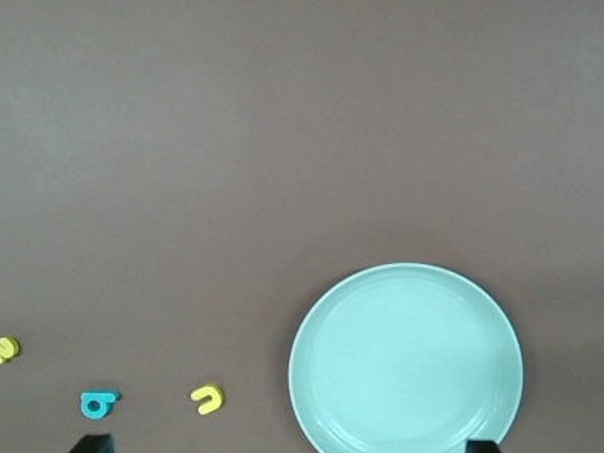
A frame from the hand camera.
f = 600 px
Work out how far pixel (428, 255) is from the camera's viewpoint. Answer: 0.511m.
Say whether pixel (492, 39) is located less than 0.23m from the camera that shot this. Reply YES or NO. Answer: NO.
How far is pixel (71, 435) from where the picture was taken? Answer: 0.554m.
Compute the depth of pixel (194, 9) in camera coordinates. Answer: 0.510m.
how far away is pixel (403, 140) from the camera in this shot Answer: 0.505m.
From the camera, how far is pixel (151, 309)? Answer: 0.537m.
